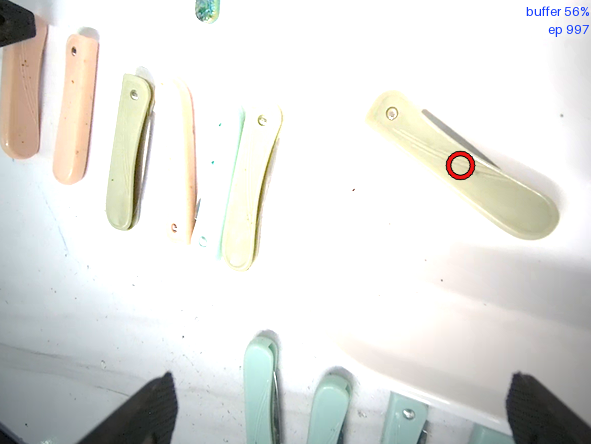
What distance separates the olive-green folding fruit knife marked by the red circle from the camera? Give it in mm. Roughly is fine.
I'd estimate 169 millimeters.
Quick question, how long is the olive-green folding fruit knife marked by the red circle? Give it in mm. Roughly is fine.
close to 104 millimeters
